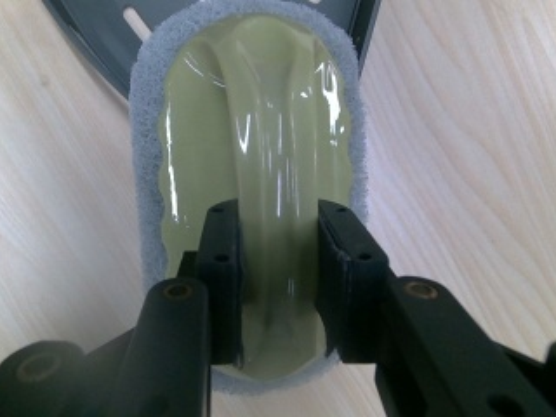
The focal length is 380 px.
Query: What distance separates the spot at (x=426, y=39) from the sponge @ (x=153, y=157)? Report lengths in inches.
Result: Approx. 7.7 inches.
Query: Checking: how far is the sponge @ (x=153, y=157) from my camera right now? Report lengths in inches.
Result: Approx. 4.8 inches.
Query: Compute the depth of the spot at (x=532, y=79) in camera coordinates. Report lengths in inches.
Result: Approx. 9.9 inches.
